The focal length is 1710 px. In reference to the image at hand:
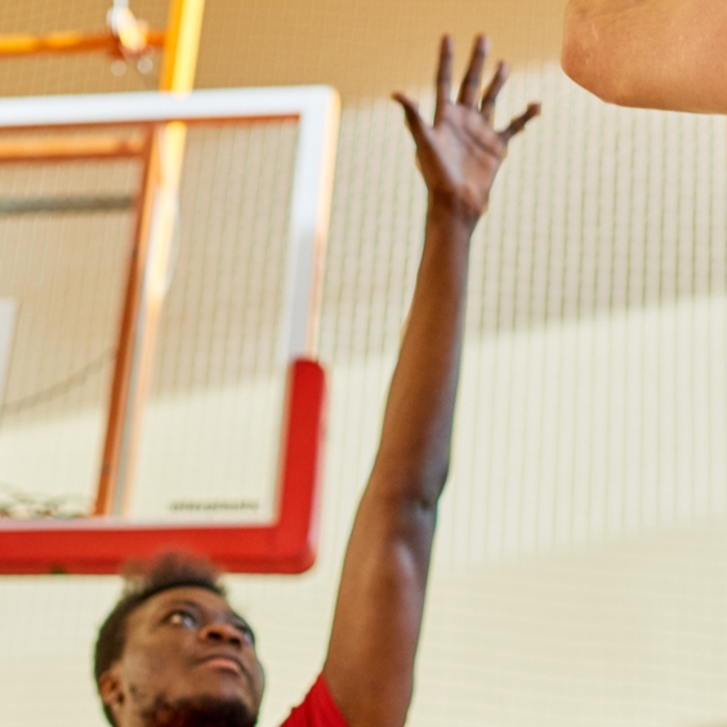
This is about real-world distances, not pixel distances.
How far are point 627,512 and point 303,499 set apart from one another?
2.17 metres

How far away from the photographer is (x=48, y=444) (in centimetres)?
559

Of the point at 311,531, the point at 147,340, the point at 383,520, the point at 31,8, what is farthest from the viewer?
the point at 31,8

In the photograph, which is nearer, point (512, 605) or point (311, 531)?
point (311, 531)

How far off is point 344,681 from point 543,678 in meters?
2.94

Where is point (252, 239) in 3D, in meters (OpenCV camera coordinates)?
(-0.37, -0.41, 5.78)

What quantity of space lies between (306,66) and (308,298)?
296cm

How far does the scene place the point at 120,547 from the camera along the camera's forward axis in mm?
3504

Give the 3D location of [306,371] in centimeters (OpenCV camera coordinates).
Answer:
(-12, 2, 367)

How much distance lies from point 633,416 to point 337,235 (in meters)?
1.23

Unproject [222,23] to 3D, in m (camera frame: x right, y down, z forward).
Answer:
(-0.54, -1.31, 6.76)

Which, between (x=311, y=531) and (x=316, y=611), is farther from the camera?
(x=316, y=611)

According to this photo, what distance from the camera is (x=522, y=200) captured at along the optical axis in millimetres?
6020

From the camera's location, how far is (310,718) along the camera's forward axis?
2499 mm

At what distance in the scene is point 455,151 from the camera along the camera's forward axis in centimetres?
262

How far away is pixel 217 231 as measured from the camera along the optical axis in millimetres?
5847

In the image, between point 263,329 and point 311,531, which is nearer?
point 311,531

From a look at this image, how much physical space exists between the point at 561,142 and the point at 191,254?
1.36 meters

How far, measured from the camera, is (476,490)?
222 inches

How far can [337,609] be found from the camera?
253cm

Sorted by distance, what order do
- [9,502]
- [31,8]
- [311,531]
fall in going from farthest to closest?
[31,8] > [9,502] > [311,531]

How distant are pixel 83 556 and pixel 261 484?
193 cm

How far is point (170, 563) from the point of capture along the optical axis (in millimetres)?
3120
